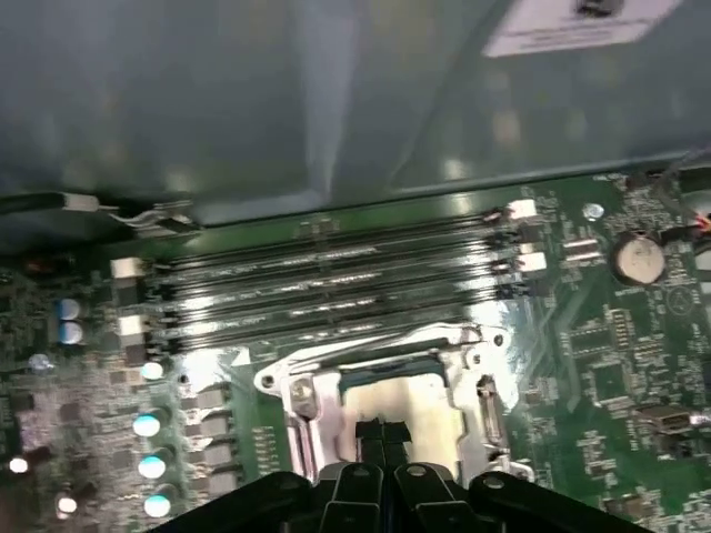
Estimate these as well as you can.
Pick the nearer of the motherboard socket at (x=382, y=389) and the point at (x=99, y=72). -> The point at (x=99, y=72) is nearer.
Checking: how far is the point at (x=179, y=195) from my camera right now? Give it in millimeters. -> Approximately 146mm.
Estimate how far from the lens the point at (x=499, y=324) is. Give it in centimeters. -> I'd say 18.3cm.
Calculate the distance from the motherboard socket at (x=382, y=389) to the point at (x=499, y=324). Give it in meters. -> Around 0.056m, point to point.
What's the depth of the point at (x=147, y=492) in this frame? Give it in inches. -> Estimated at 6.5in.
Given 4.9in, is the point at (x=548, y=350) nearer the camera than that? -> nope
